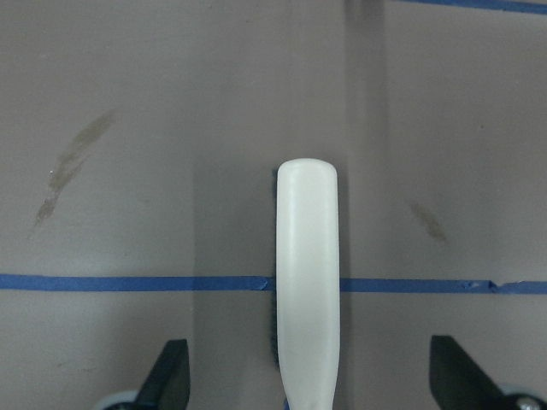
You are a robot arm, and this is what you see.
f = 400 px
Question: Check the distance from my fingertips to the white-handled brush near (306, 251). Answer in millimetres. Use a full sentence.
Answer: The straight-line distance between the gripper tips and the white-handled brush near (306, 251) is 84 millimetres.

